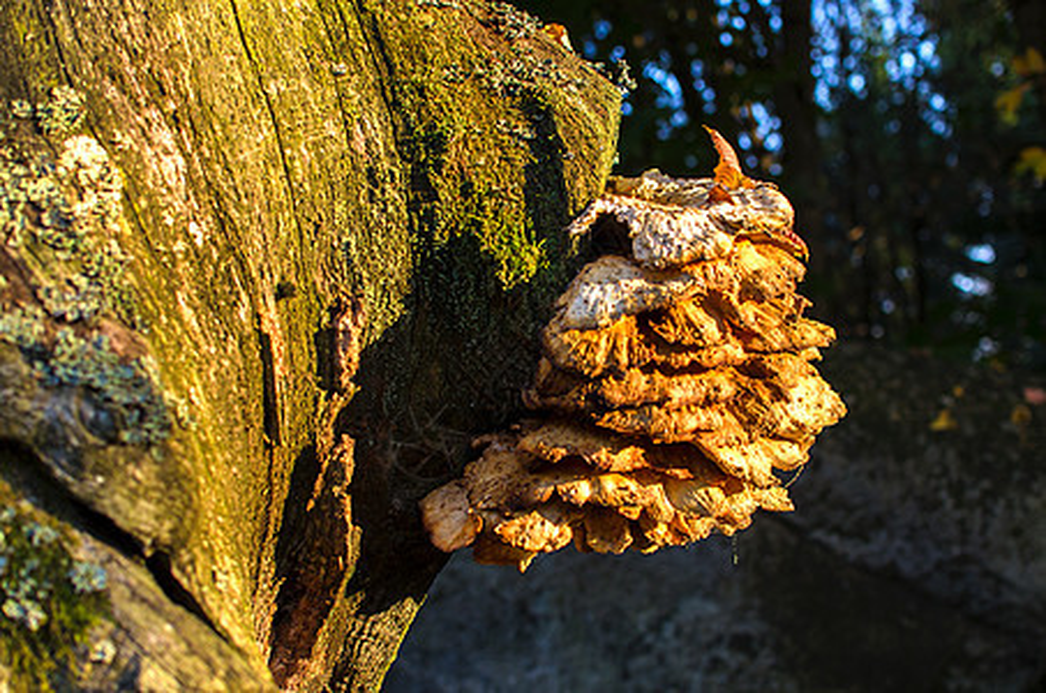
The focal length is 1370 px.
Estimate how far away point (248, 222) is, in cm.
74.4
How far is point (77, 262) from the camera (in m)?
0.68
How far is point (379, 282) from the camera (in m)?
0.79
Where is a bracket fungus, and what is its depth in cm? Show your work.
Location: (656, 382)
Opposite edges: (523, 567), (786, 202)
Size in pixels = √((786 - 523)² + (567 - 202)²) = 450 px
Real size ≈ 25.0 cm
Depth = focal length · real size / size in pixels = 1370 · 25.0 / 450 = 76.1 cm
